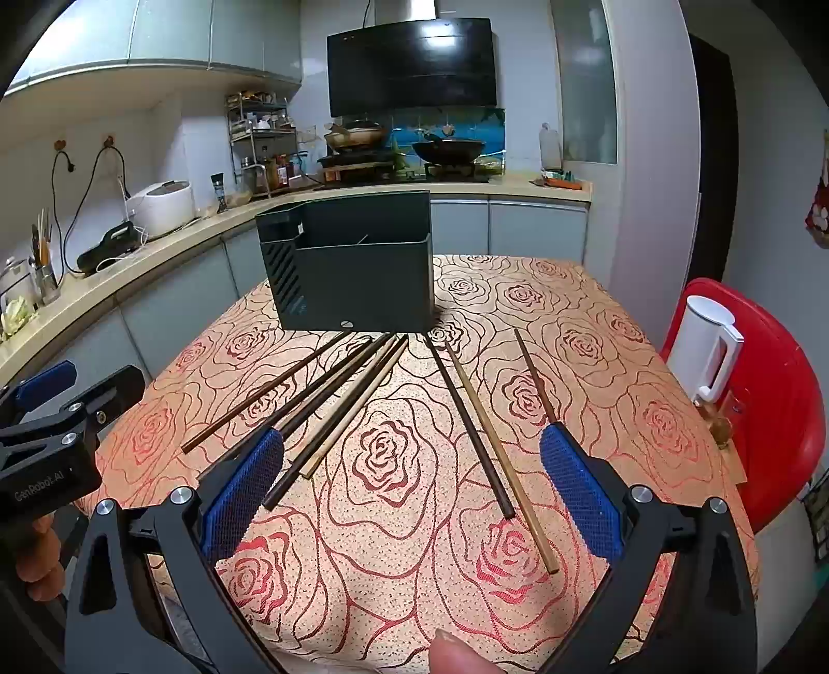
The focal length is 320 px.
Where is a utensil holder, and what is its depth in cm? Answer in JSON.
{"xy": [358, 280], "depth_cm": 36.4}
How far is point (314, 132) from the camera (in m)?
1.500
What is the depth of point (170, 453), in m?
0.232
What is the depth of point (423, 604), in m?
0.139
